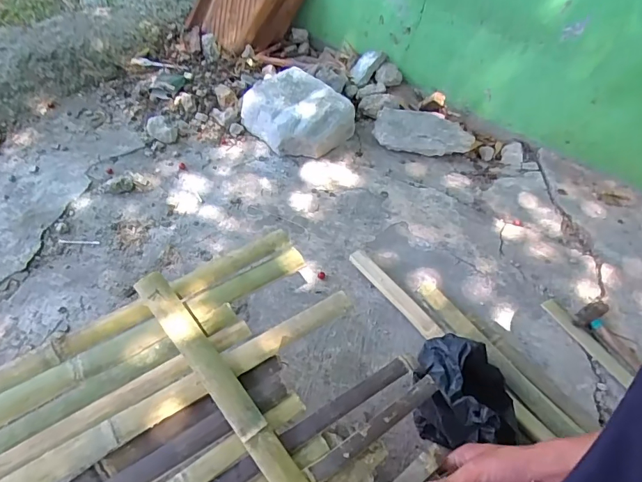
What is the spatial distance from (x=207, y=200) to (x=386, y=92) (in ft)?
1.92

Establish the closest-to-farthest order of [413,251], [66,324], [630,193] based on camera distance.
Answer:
[66,324] < [413,251] < [630,193]

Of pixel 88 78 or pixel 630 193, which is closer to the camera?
pixel 630 193

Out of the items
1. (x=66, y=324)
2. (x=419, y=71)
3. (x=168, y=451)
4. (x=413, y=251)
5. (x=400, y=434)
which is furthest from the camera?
(x=419, y=71)

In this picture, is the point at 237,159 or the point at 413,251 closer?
the point at 413,251

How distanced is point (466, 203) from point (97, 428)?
81.9 cm

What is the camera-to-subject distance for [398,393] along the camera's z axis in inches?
26.68

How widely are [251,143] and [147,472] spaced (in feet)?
2.67

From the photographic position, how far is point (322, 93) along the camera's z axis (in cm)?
109.1

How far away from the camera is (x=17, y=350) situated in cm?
69.3

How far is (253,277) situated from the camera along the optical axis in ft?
2.03

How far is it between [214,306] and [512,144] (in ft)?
2.95

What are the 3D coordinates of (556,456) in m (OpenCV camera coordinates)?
(0.252, 0.231, 0.469)

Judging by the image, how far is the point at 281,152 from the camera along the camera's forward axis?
1083 millimetres

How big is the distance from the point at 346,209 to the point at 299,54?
0.68m

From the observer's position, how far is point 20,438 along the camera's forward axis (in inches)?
18.71

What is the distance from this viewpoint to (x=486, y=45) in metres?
1.10

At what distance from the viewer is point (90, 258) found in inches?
33.07

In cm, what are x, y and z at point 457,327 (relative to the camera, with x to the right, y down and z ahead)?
(23.0, 14.6, 73.7)

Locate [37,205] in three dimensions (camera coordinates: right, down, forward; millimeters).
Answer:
(-596, -74, 917)

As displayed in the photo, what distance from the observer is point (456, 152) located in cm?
109.4

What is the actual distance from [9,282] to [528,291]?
955 millimetres

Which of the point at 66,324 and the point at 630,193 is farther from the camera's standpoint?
the point at 630,193
